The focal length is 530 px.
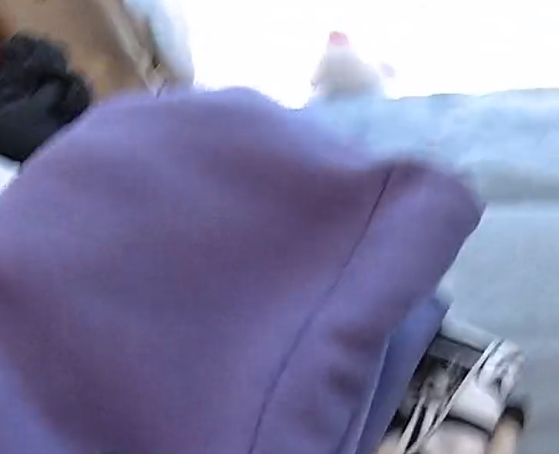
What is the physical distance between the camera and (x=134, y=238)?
18.6 centimetres

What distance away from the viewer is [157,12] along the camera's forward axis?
0.984 m

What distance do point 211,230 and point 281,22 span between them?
95.2 cm

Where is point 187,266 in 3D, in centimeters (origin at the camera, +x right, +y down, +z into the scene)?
(-3.2, 1.3, 18.3)

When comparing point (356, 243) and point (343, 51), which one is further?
point (343, 51)

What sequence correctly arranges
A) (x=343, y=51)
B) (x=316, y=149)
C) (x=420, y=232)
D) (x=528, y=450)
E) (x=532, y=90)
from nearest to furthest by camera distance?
(x=420, y=232)
(x=316, y=149)
(x=528, y=450)
(x=532, y=90)
(x=343, y=51)

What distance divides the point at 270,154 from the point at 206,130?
0.099 feet

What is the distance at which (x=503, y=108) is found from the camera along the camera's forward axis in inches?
28.72

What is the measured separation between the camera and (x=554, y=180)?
53.1cm

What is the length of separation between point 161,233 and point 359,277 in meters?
0.073

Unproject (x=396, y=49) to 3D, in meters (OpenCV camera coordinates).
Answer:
(0.226, -0.353, 0.975)

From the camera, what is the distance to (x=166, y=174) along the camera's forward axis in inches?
8.03

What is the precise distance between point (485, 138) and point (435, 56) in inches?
13.87

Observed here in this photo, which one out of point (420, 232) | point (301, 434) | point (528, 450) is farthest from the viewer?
point (528, 450)

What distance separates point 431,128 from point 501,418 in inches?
23.08

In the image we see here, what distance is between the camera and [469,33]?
88.6 centimetres

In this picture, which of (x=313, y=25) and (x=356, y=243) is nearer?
(x=356, y=243)

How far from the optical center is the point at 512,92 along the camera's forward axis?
2.550ft

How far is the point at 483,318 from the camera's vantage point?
15.63 inches

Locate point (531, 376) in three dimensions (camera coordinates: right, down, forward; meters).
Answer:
(0.183, 0.100, 0.336)

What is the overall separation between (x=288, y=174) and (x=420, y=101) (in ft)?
2.285

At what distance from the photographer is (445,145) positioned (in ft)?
2.210

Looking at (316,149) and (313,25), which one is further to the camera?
(313,25)
